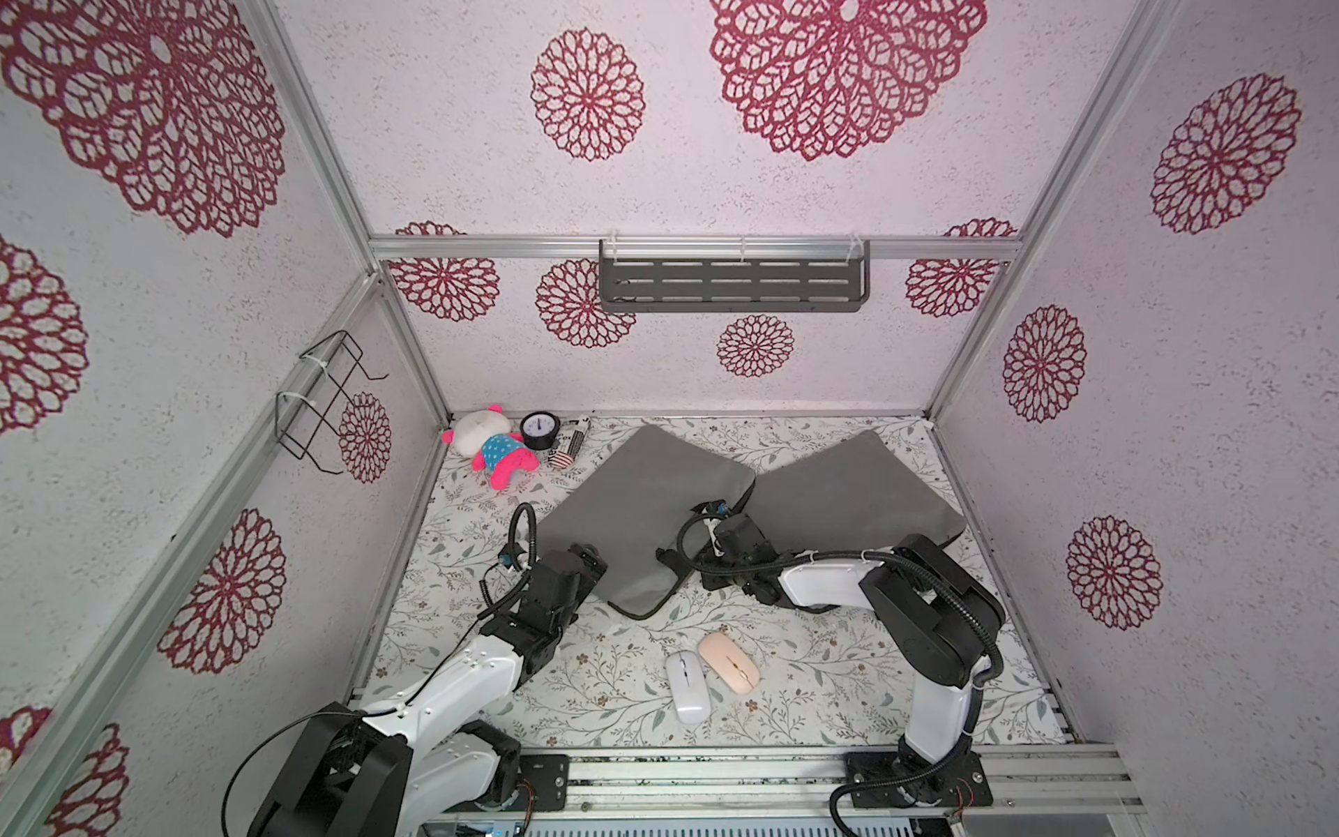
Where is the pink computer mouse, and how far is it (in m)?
(726, 659), 0.850 m
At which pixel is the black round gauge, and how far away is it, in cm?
(540, 428), 117.7 cm
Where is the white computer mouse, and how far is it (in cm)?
(688, 681), 82.7 cm
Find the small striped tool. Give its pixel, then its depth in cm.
(563, 457), 111.4 cm
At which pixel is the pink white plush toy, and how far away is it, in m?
(486, 436), 1.101 m
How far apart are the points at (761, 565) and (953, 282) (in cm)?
71.2
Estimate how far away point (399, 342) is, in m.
1.079
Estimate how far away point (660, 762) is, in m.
0.787
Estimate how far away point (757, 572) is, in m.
0.751
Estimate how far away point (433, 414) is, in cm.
123.6
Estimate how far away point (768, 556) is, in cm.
77.0
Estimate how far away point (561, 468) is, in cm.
112.0
